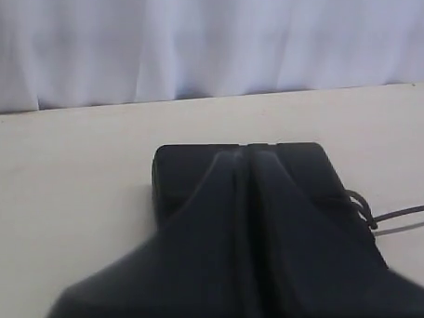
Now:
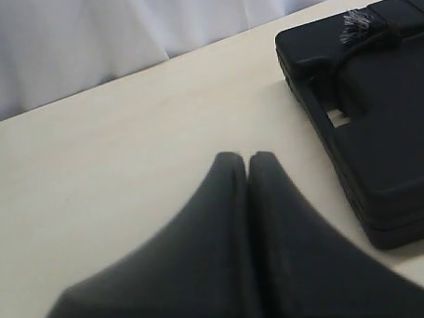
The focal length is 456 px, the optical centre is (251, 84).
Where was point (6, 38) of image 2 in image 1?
out of view
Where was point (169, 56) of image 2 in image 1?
[40, 107]
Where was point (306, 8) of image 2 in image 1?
[195, 99]
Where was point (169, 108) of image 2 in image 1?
[20, 179]
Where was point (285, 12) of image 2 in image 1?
[175, 96]
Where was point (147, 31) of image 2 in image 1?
[24, 78]
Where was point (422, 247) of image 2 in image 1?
out of view
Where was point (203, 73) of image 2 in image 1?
[70, 143]
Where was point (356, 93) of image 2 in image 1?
hidden
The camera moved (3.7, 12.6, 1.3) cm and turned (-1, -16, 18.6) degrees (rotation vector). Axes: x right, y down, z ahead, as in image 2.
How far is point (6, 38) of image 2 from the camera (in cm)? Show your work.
In image 1: out of view, so can't triangulate
Depth by eye: about 60.0 cm
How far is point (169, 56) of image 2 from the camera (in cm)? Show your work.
In image 1: (40, 107)
Lens distortion: small
Corrected for the turn = (40, 107) rotated by (1, 16, -18.6) degrees = (194, 139)
Shift in y = 139 - 56 = 83 px
Pixels from centre = 139 - 84 = 55 px
Depth = (focal length * move down - pixels from centre * move ahead) / shift = (456 * 12.6 - 55 * 1.3) / 83 = (5745.6 - 71.5) / 83 = 5674.1 / 83 = 68.4 cm
